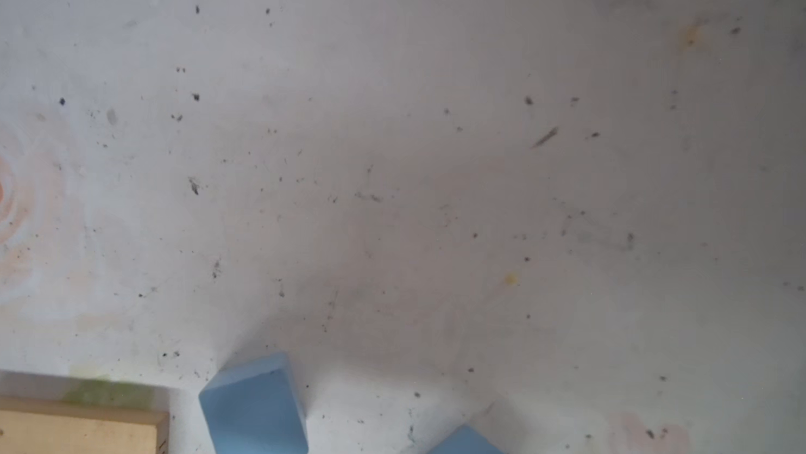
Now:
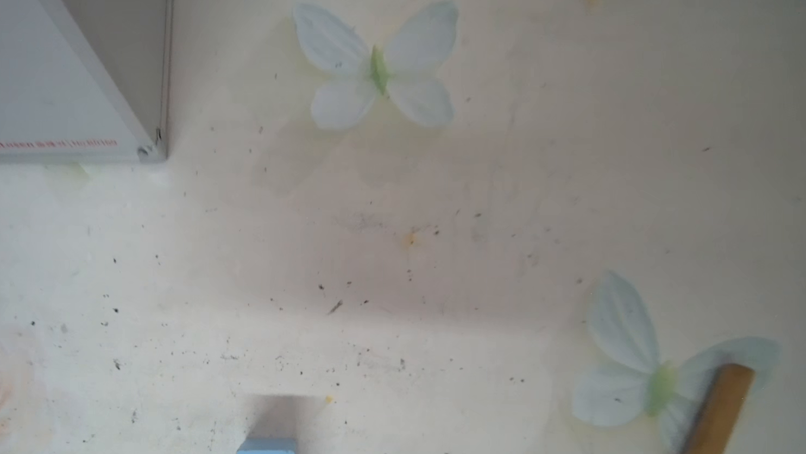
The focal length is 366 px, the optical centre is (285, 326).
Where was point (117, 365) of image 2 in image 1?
[194, 187]
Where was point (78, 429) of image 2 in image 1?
[133, 276]
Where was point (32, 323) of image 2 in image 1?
[61, 101]
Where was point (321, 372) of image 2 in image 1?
[504, 237]
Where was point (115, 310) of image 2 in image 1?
[195, 96]
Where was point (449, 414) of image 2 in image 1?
[681, 323]
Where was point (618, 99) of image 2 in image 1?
out of view
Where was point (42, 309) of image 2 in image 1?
[76, 80]
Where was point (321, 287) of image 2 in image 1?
[528, 101]
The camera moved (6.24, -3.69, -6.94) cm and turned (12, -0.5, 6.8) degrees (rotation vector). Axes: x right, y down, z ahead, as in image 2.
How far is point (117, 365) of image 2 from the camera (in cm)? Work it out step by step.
In image 1: (194, 187)
Lens distortion: small, but non-square pixels can throw off triangulation
Depth by eye ≈ 21.9 cm
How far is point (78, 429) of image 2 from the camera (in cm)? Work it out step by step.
In image 1: (133, 276)
Lens distortion: small
Corrected for the turn = (133, 276) rotated by (-12, 0.5, -6.8) degrees = (137, 371)
Disparity in x = 137 - 78 = 59 px
Pixels from centre = 137 - 285 = -148 px
Depth = (focal length · move right - pixels from centre · move ahead) / disparity = (366 · 6.24 - (-148) · (-6.94)) / 59 = (2283.84 - 1027.12) / 59 = 1256.72 / 59 = 21.3 cm
